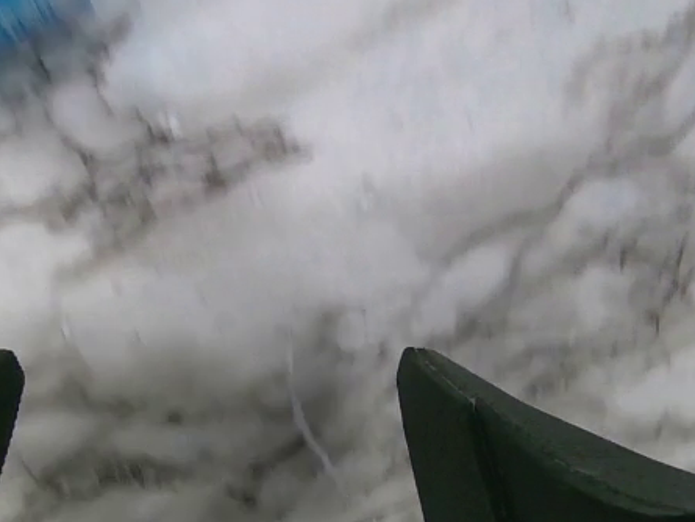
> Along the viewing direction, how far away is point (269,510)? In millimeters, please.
Roughly 174 mm.
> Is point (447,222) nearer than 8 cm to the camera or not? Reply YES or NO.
NO
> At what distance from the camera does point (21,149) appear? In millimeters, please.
Somewhere near 160 mm.
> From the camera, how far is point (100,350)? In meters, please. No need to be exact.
Roughly 0.16 m from the viewpoint.
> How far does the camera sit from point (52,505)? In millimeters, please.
160 mm, roughly.
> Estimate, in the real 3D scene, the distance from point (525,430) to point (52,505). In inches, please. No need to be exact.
They're about 5 in apart.
